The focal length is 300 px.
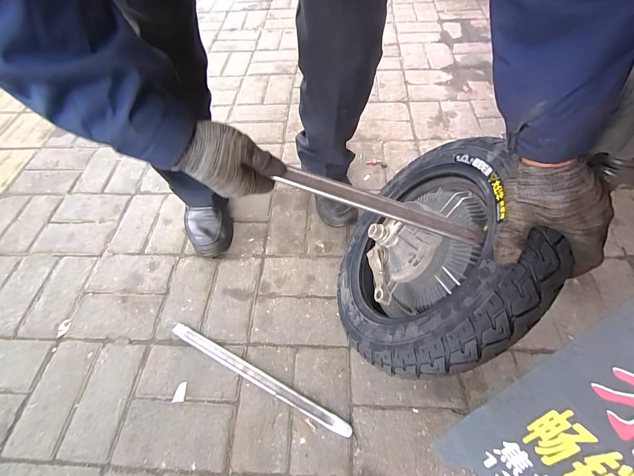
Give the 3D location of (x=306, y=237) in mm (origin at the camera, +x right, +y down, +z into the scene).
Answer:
(-26, -1, 722)

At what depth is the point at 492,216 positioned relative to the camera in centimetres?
36.4

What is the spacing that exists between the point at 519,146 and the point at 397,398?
436 mm

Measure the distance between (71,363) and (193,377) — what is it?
25.4cm

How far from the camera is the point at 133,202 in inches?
32.63

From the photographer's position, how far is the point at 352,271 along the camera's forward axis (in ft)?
1.886

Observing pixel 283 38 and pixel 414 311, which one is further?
pixel 283 38

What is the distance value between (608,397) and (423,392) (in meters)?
0.381

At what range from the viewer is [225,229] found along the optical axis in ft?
2.342

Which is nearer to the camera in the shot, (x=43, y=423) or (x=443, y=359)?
(x=443, y=359)

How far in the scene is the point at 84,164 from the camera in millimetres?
944

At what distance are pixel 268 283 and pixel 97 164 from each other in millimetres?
729

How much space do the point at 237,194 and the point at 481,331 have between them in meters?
0.299

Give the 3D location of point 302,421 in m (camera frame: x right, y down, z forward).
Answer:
(-0.025, 0.312, 0.510)

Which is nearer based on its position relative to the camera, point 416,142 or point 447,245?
point 447,245

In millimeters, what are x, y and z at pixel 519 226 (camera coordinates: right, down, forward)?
(202, -11, 298)

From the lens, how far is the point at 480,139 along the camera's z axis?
0.439 meters

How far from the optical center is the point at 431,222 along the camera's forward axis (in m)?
0.368

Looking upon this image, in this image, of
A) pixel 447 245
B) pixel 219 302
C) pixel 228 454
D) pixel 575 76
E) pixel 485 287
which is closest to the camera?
pixel 575 76

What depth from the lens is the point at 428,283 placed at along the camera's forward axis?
45.6 centimetres

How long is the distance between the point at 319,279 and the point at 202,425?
0.338 meters

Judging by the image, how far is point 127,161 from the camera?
0.927m

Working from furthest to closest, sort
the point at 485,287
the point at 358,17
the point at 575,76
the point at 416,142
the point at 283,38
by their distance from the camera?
the point at 283,38 → the point at 416,142 → the point at 358,17 → the point at 485,287 → the point at 575,76
